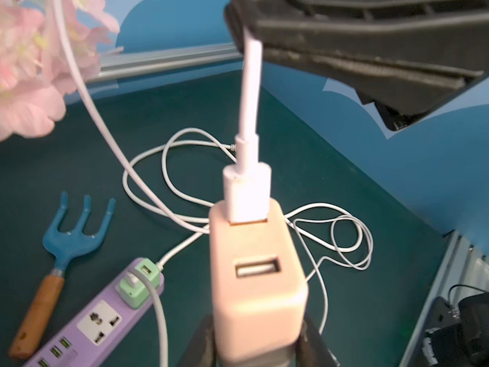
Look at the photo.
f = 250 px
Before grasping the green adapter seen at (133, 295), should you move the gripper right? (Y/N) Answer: N
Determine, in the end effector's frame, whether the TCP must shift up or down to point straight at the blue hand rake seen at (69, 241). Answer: down
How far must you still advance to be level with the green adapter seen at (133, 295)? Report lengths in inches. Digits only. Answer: 5.3
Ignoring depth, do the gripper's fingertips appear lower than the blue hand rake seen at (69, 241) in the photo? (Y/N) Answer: Y
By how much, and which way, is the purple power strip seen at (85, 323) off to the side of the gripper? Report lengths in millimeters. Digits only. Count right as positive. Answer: -185
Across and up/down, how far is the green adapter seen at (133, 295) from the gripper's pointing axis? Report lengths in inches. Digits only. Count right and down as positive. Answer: (-5.3, 6.0)
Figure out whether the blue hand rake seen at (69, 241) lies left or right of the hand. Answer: left
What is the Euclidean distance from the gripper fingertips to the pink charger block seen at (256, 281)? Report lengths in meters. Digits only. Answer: 0.032
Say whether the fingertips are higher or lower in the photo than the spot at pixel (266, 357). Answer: higher
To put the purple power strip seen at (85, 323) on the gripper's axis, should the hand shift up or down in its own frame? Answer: down
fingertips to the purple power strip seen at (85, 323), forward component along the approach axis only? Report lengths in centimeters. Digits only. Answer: 11.6
